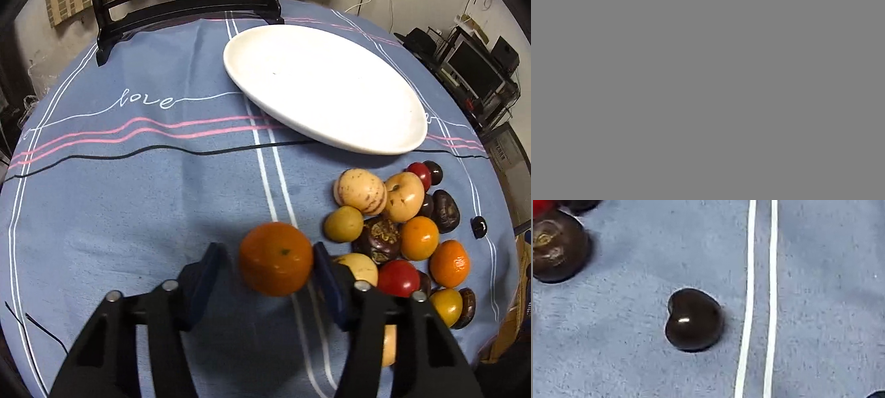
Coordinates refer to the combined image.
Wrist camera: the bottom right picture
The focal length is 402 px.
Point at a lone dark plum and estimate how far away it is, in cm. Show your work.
Position in the image: (693, 319)
Endpoints: (692, 352), (698, 289)
Size in pixels = sqrt((698 - 692)**2 + (352 - 289)**2) = 63 px
Real size ~ 3.1 cm
Distance from the camera = focal length * real size / size in pixels = 402 * 3.1 / 63 = 19.8 cm
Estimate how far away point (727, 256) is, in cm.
22.8
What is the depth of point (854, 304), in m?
0.20
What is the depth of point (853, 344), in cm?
18.8
